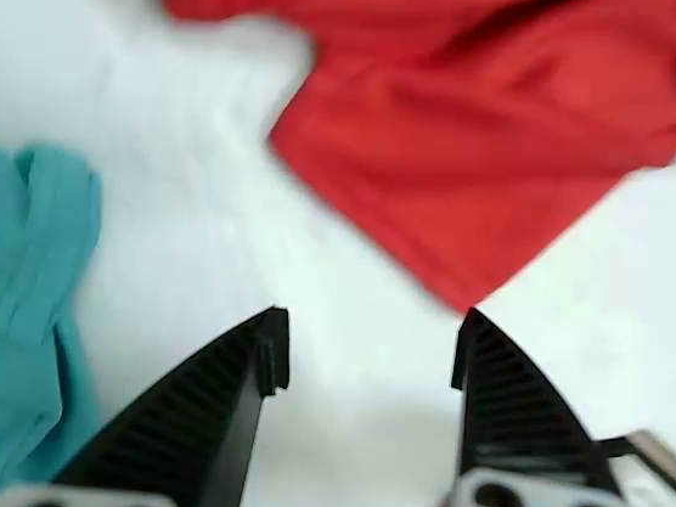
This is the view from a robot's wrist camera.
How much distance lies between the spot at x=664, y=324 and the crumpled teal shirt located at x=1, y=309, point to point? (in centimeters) 25.7 cm or so.
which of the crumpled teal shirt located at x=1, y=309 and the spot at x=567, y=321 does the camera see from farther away Farther: the spot at x=567, y=321
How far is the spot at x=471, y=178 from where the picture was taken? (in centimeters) 21.7 cm from the camera.
